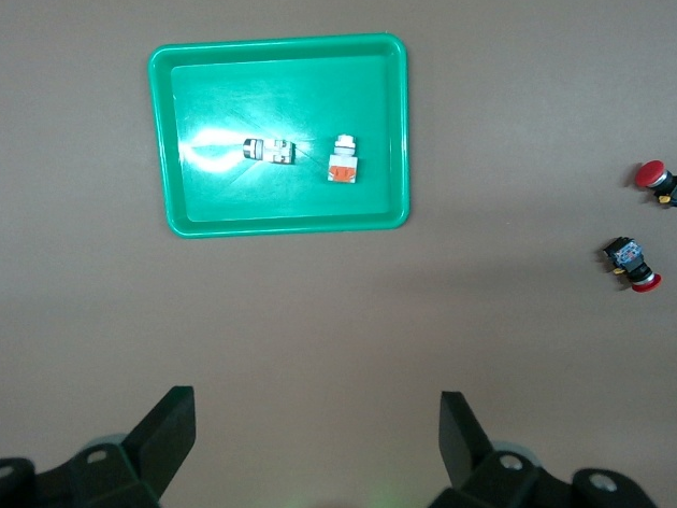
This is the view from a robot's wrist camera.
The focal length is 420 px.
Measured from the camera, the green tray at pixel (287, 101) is 0.57 m away.
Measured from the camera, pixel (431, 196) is 0.59 m away.
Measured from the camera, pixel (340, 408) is 0.65 m away.
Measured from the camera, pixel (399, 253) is 0.61 m away.
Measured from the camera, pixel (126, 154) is 0.59 m away.
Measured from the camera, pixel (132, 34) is 0.56 m away.
